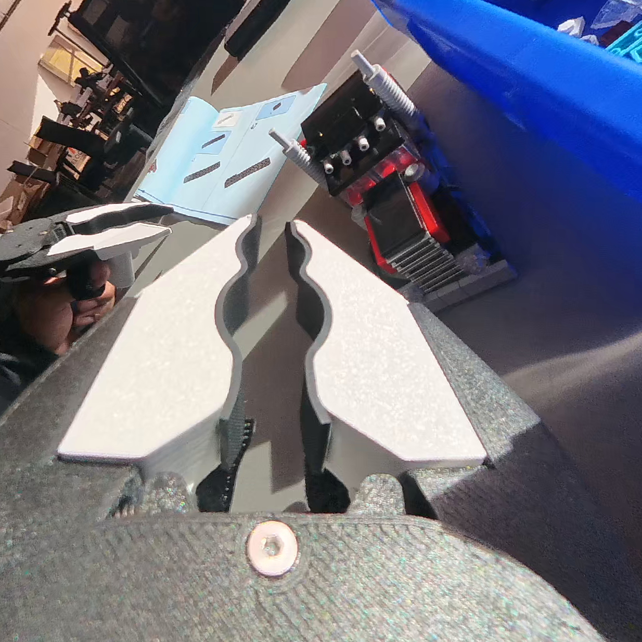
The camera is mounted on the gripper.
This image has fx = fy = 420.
Estimate the distance between the camera and the blue bin located at x=531, y=64. Use millimetres.
=> Around 106 millimetres.
How far off is the truck located at x=385, y=193 from whoever took this picture in millimetres?
=> The depth is 147 millimetres.
If you measured from the camera, would the booklet located at x=234, y=161 or the spot at pixel x=63, y=414 be closer?
=> That would be the spot at pixel x=63, y=414.
Determine whether the spot at pixel x=620, y=383 is positioned farther from the camera than the spot at pixel x=547, y=158. (yes/no)
=> No.
Is the spot at pixel x=164, y=15 in excess of 3000 millimetres from the lens? (yes/no)
=> No.
